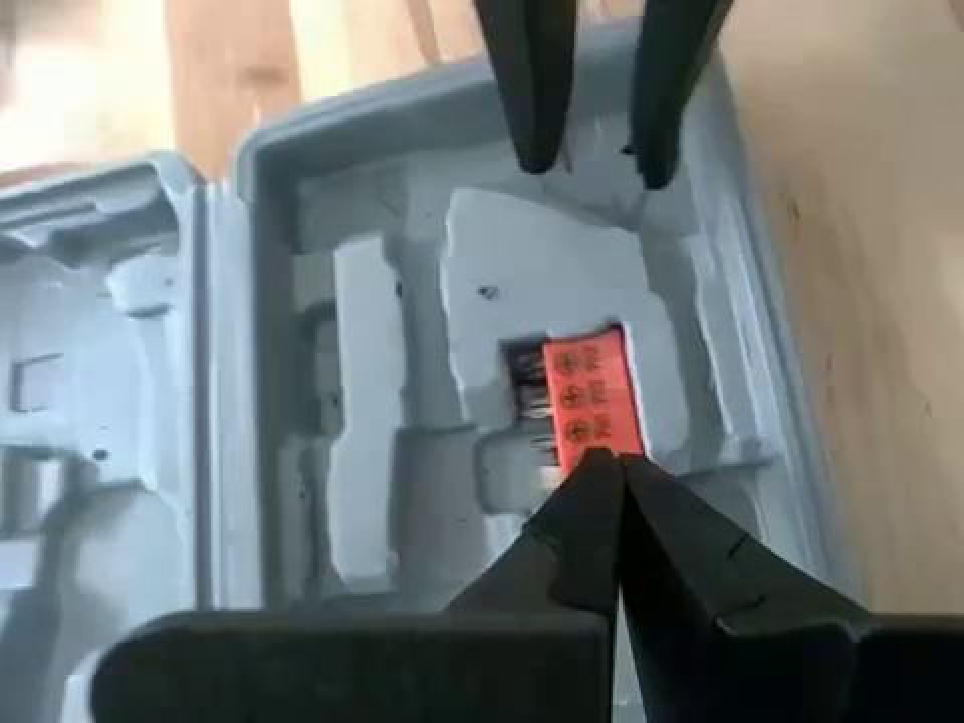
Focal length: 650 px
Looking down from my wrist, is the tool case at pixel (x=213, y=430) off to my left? Yep.
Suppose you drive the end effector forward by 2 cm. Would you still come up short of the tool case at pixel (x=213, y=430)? Yep.
